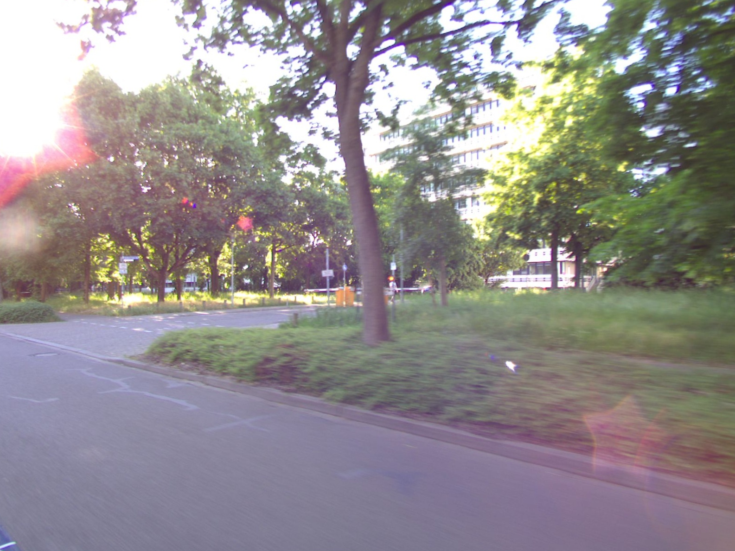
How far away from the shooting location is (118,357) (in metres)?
10.3

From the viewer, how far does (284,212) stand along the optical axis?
88.2 ft

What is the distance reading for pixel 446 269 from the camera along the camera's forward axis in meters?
14.9

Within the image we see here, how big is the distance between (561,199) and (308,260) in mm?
31993

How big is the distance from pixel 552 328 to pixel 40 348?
13.2 m

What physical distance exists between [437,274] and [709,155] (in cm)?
784

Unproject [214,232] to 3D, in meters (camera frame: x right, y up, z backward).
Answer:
(-8.54, 2.31, -25.17)

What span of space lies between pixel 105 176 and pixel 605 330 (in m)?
21.8

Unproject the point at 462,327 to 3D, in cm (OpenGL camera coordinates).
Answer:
(236, -126, -1175)

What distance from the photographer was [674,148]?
312 inches

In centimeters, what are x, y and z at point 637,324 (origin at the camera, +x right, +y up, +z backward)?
(590, -105, -1058)

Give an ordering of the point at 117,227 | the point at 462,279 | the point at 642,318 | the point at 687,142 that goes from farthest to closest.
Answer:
1. the point at 462,279
2. the point at 117,227
3. the point at 642,318
4. the point at 687,142

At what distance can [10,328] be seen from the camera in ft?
59.7

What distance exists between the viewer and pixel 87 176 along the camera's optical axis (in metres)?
23.3

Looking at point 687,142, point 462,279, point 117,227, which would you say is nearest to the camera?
point 687,142

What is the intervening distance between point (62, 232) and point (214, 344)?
1799 centimetres

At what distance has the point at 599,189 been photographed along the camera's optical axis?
20.6 m

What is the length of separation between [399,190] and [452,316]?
33624mm

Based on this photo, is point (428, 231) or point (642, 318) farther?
point (428, 231)

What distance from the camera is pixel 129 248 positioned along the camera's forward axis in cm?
3237

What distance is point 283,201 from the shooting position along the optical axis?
29.0 m

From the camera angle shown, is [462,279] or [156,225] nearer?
[156,225]
